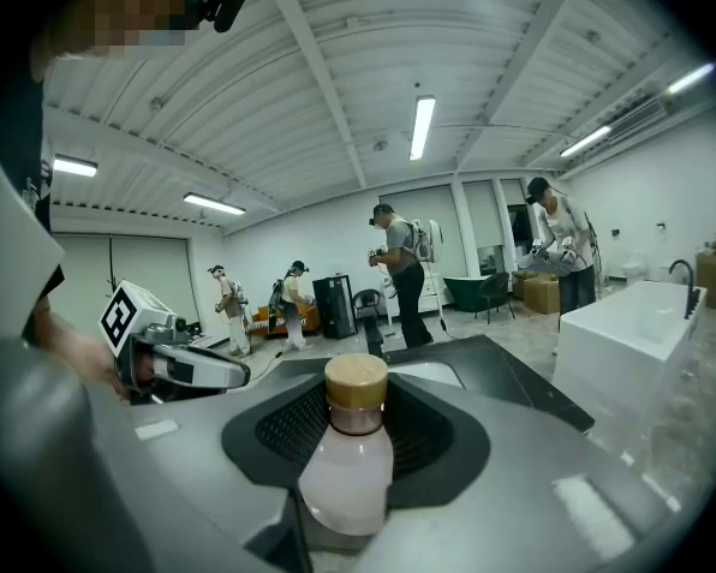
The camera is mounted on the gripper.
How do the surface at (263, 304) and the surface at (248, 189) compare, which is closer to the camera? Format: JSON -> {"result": "surface at (248, 189)"}
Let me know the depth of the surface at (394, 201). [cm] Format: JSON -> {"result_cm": 352}
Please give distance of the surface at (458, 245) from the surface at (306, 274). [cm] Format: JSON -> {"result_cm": 326}
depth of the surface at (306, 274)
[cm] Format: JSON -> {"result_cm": 384}
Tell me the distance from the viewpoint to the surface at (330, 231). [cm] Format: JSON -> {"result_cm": 368}
